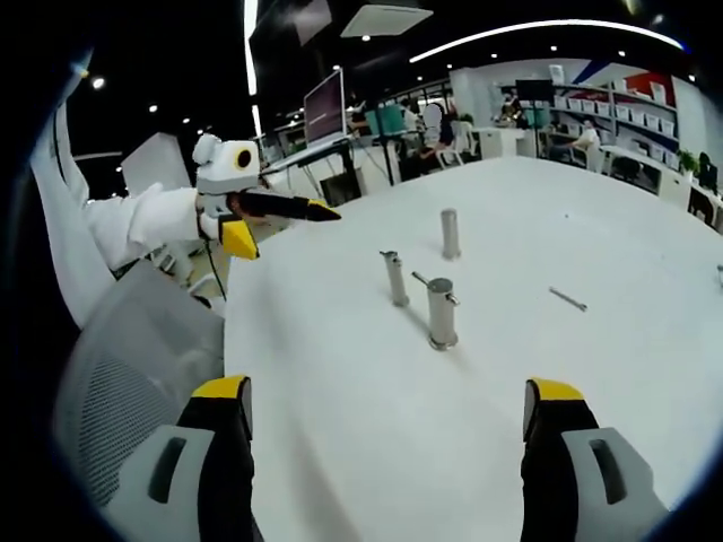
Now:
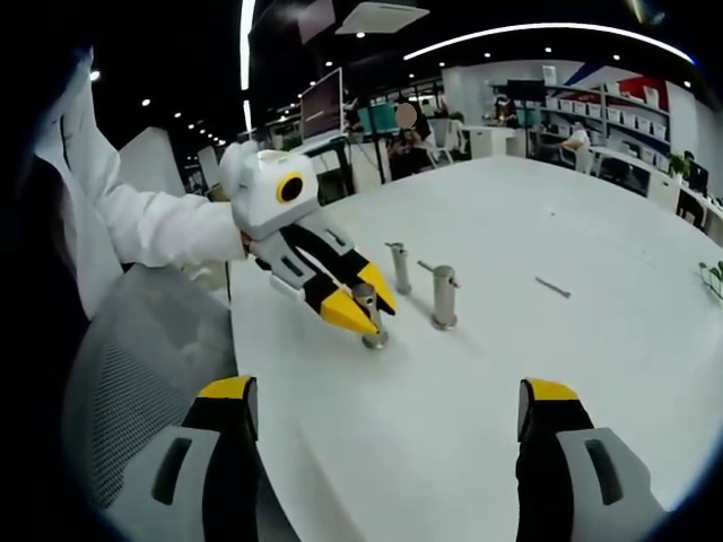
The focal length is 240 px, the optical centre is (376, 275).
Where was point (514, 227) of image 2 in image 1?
[524, 231]
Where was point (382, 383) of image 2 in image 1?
[369, 407]
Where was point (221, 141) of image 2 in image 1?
hidden
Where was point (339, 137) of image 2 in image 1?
[342, 139]
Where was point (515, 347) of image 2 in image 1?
[521, 369]
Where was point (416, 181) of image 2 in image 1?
[420, 183]
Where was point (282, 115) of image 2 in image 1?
[292, 120]
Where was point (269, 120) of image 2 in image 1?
[278, 125]
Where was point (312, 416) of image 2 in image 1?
[294, 437]
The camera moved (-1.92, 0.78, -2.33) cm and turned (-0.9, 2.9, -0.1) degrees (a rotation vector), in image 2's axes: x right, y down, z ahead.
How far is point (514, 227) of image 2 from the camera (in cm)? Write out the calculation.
In image 1: (524, 231)
Lens distortion: too large to triangulate
Estimated depth ≈ 36.3 cm
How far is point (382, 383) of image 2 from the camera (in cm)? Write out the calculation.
In image 1: (369, 407)
Lens distortion: too large to triangulate
Estimated depth ≈ 19.4 cm
